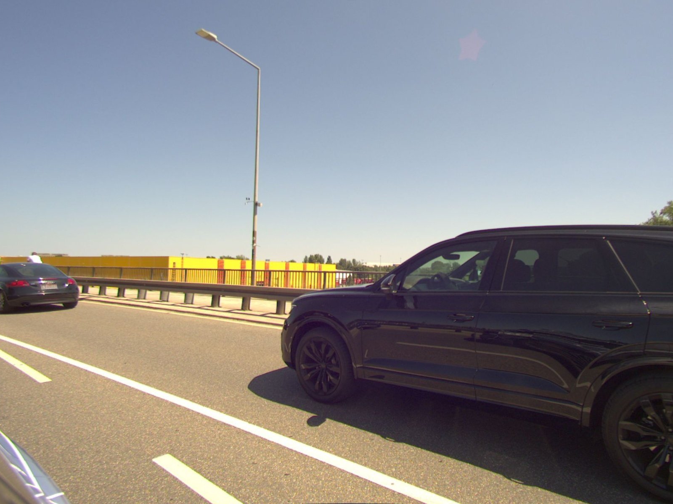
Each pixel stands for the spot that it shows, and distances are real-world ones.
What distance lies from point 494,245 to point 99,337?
7.59m

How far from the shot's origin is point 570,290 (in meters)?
2.82

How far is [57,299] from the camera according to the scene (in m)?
11.4

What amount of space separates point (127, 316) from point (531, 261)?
1062 cm

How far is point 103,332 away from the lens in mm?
8621

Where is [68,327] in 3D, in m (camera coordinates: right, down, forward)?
(-5.83, 1.59, 9.42)

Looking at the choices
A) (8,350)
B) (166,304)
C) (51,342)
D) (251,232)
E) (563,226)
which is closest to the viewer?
(563,226)

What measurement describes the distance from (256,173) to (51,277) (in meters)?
7.14

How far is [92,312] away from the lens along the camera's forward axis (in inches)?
475

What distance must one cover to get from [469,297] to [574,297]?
2.44ft

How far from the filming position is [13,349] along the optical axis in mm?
7108

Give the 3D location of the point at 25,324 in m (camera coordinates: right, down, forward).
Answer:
(-7.05, 1.59, 9.85)

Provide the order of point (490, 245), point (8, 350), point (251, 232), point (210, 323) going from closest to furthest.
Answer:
point (490, 245)
point (8, 350)
point (210, 323)
point (251, 232)

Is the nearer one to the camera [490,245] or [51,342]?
[490,245]

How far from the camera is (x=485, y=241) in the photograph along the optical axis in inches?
138

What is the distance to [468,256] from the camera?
11.4 ft

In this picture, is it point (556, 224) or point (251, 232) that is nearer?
point (556, 224)

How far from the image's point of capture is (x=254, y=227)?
15.6 metres

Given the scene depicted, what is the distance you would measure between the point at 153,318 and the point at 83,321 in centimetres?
149

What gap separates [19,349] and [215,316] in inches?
162

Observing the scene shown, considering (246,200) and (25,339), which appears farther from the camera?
(246,200)

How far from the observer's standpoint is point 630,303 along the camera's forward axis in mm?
2563

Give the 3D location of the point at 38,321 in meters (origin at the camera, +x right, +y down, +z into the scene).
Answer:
(-7.00, 1.59, 10.20)
